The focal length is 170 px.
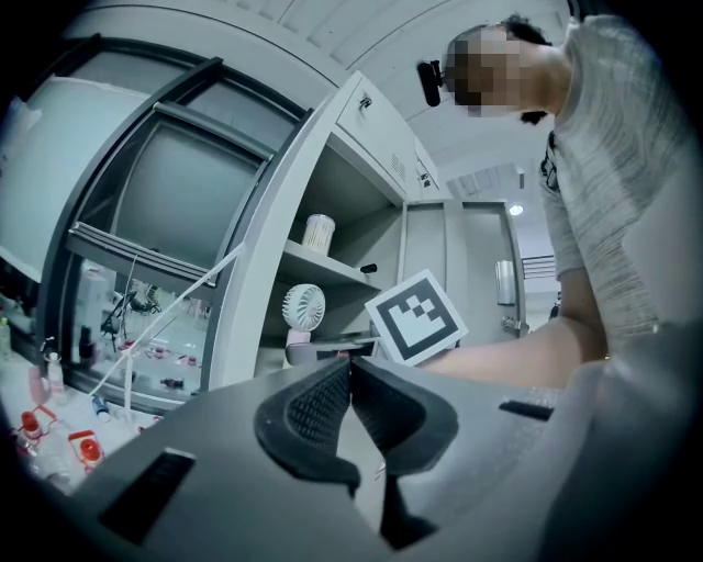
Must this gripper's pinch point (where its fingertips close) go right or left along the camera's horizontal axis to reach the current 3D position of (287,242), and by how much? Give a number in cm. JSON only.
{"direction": "left", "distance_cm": 10.6}

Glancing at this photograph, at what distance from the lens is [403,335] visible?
0.13m

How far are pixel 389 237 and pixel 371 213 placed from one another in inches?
5.15

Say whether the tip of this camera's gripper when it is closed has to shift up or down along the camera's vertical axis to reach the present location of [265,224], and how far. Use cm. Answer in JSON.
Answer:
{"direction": "up", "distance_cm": 11.4}

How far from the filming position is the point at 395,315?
13.2 cm

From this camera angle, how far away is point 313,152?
215 millimetres

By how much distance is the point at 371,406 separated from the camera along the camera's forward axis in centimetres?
8.4

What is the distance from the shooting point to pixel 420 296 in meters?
0.13

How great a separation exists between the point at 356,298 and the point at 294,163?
347mm

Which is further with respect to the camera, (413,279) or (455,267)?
(455,267)

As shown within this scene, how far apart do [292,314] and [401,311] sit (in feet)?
0.45

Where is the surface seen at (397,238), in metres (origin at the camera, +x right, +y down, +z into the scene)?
(0.118, -0.103, 0.408)

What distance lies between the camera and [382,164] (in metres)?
0.34

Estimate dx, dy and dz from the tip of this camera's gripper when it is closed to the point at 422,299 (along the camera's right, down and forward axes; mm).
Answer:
(51, -37, 20)

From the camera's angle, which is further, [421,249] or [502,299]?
[421,249]

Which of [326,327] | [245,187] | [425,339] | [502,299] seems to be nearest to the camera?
[425,339]

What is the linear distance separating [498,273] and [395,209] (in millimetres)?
305

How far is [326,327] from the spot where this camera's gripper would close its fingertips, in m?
0.42

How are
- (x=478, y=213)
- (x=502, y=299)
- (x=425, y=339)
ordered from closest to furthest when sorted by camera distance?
(x=425, y=339) → (x=502, y=299) → (x=478, y=213)

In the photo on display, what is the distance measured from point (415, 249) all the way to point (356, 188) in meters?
0.22

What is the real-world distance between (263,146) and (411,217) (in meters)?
1.02

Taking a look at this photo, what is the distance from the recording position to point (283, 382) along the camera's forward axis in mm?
70

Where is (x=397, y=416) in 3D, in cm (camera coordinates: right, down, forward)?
(2.3, 6.7, 6.5)

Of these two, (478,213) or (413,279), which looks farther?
(478,213)

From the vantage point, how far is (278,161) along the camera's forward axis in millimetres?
828

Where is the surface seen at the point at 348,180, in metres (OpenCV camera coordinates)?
(-0.005, -0.247, 0.379)

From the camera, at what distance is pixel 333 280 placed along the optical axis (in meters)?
0.43
